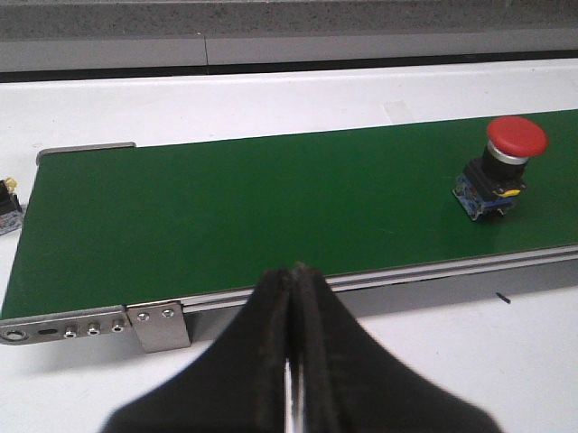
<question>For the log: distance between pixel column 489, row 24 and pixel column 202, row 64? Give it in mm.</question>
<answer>Going straight from pixel column 489, row 24 to pixel column 202, row 64 covers 370 millimetres.</answer>
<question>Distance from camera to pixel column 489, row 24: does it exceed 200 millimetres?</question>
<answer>yes</answer>
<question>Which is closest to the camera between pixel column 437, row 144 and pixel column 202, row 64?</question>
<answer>Pixel column 437, row 144 and pixel column 202, row 64 differ in depth, and the closer of them is pixel column 437, row 144.</answer>
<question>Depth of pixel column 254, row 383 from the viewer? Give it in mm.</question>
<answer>The distance between the lens and pixel column 254, row 383 is 67 millimetres.</answer>
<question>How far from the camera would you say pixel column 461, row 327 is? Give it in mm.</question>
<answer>The depth of pixel column 461, row 327 is 361 millimetres.</answer>
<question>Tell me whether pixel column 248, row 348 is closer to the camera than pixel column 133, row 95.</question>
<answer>yes</answer>
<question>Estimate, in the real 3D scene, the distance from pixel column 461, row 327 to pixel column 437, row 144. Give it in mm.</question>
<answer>The actual distance between pixel column 461, row 327 and pixel column 437, row 144 is close to 158 millimetres.</answer>
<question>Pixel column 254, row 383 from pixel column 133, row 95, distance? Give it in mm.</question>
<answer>The vector from pixel column 254, row 383 to pixel column 133, row 95 has a length of 526 millimetres.</answer>
